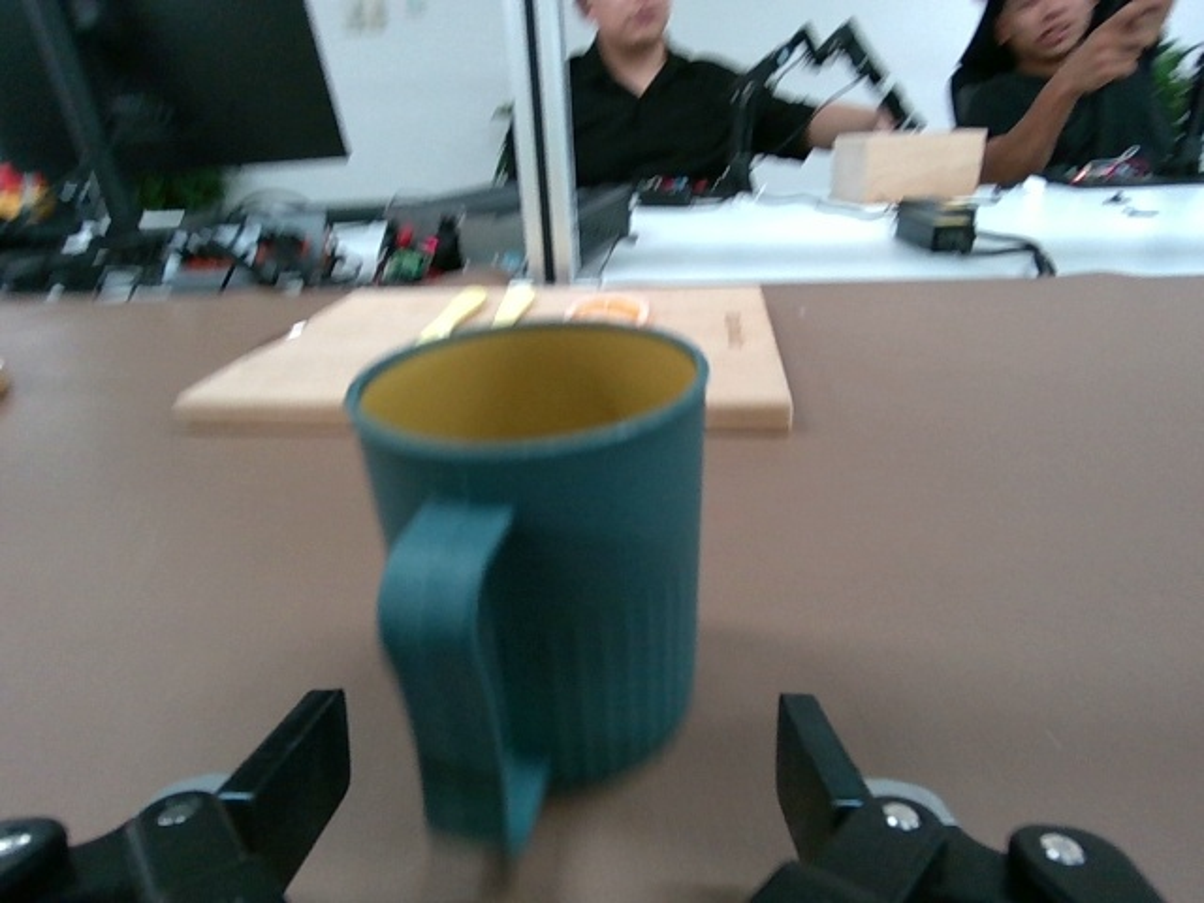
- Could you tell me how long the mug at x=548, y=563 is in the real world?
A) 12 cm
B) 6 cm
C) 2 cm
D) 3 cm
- A
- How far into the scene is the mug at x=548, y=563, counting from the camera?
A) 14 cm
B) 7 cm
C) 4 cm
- A
